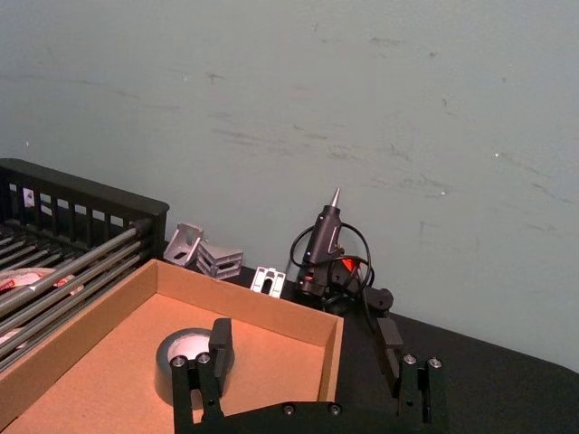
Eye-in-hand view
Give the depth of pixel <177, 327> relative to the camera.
Roughly 0.336 metres.

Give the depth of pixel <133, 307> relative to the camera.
Roughly 0.340 metres.

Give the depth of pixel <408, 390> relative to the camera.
Roughly 0.145 metres.

